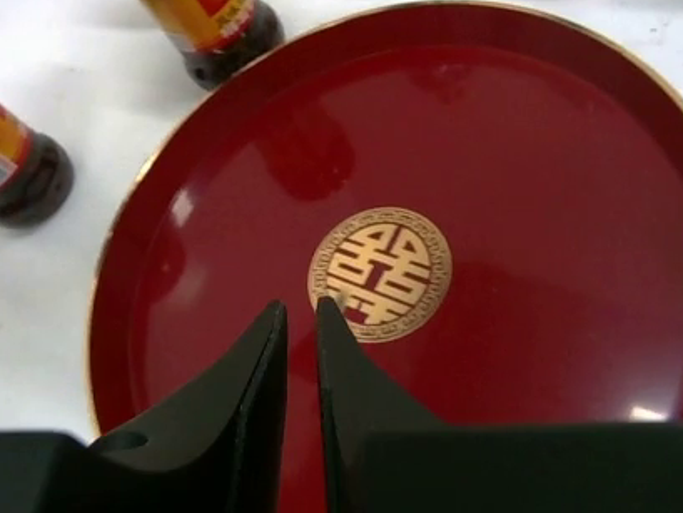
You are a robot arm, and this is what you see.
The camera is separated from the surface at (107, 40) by 48.4 centimeters.
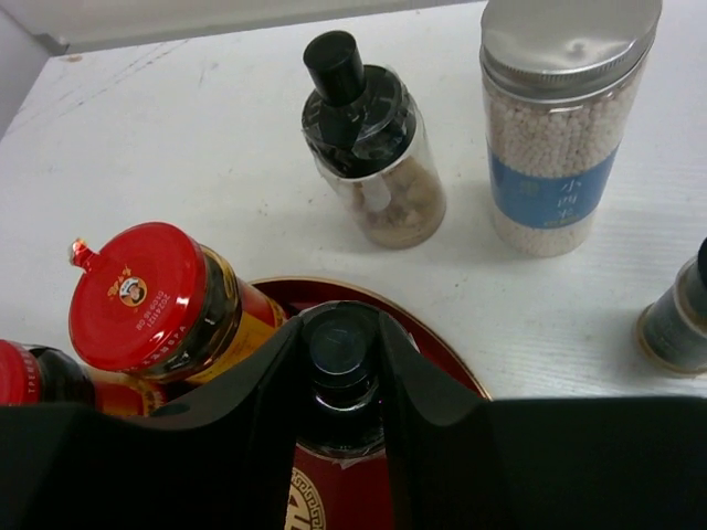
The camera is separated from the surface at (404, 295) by 28.8 centimeters.
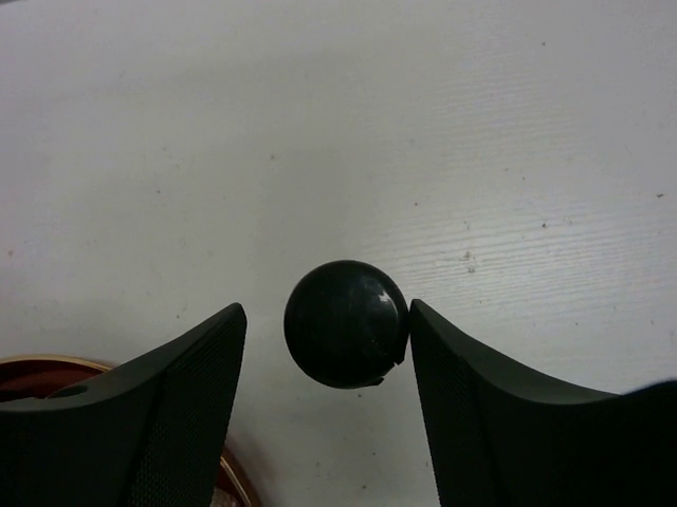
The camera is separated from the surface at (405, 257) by 23.6 centimeters.
